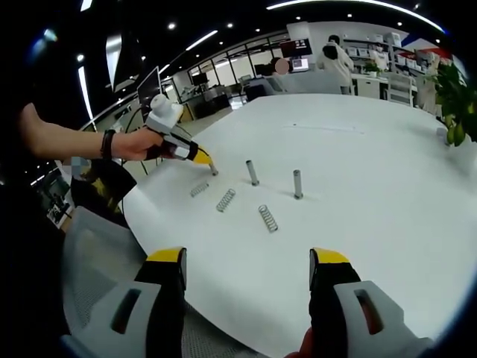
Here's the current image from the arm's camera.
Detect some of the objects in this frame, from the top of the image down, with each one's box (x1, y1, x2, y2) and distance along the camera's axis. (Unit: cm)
1. black computer monitor: [137, 67, 162, 121]; 50.3 cm
2. black computer monitor: [192, 73, 209, 86]; 412.7 cm
3. metal cylinder rod: [246, 160, 259, 186]; 33.4 cm
4. metal cylinder rod: [294, 169, 303, 199]; 27.4 cm
5. metal spring: [190, 183, 209, 198]; 38.9 cm
6. metal spring: [216, 189, 236, 213]; 33.3 cm
7. metal spring: [258, 205, 278, 233]; 25.1 cm

